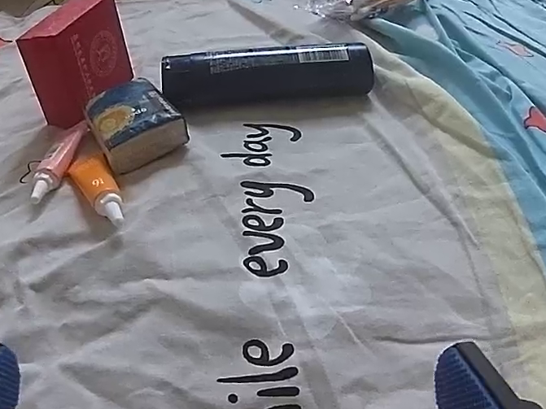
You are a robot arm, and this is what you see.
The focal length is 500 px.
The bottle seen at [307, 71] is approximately 3 centimeters in width.
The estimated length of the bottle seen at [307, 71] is 13 centimeters.
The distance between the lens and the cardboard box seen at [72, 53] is 29 centimeters.
